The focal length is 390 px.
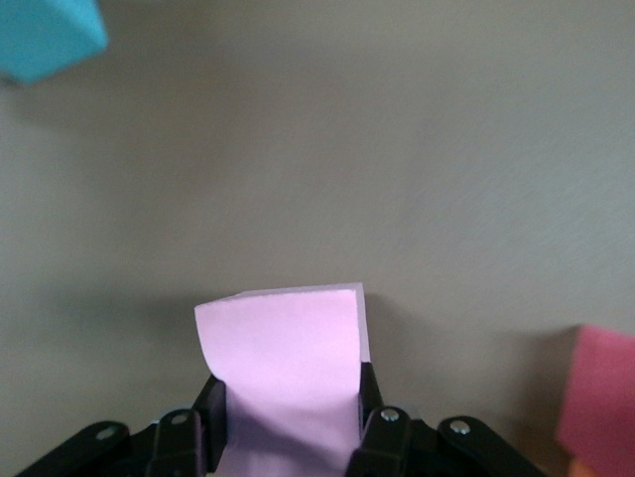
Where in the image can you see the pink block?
[283, 348]

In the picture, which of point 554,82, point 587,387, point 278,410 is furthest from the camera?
point 554,82

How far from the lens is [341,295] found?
0.133 meters

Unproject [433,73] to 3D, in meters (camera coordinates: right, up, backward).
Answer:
(0.065, 0.096, -0.219)

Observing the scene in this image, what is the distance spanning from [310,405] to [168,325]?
0.128 m

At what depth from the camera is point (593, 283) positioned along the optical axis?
19.9 cm

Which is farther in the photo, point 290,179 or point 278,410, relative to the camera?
point 290,179

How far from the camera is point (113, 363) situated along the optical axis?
0.760 ft

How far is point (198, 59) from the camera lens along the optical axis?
0.239 m

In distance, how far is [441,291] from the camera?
0.687 feet

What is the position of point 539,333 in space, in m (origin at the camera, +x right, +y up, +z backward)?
(0.116, -0.049, -0.201)

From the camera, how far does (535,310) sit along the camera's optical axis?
0.663 feet

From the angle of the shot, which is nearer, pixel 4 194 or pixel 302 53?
pixel 302 53

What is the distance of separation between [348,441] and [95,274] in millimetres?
188

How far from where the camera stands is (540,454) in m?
0.196

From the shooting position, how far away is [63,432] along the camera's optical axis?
232 millimetres

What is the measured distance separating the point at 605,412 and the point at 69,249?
0.305 meters

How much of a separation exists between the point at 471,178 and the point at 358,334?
0.411 feet
